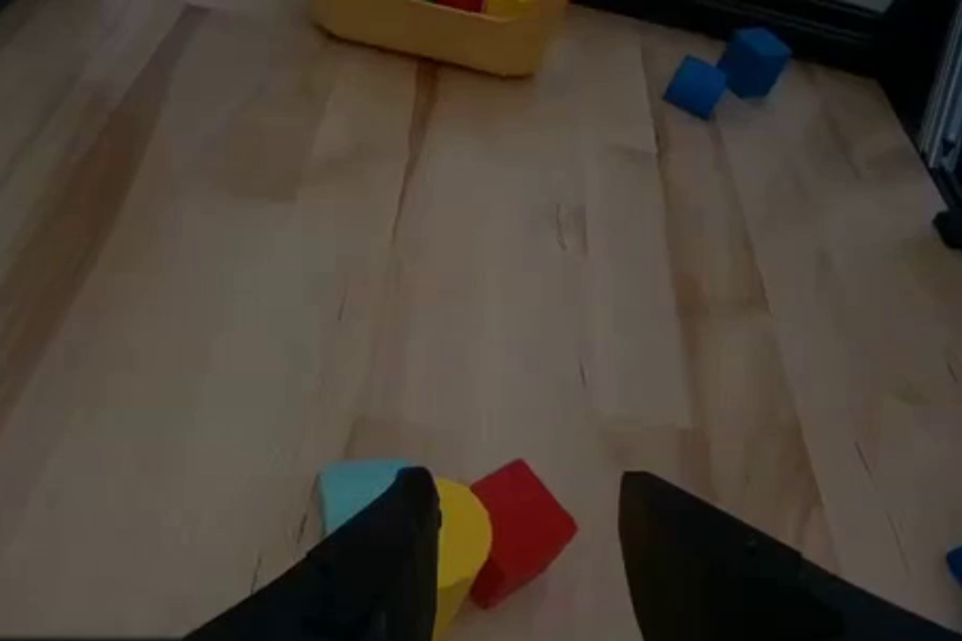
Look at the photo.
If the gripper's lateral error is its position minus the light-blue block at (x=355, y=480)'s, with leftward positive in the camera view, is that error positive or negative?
Negative

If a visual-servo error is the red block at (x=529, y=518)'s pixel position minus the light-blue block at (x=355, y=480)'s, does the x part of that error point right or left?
Right

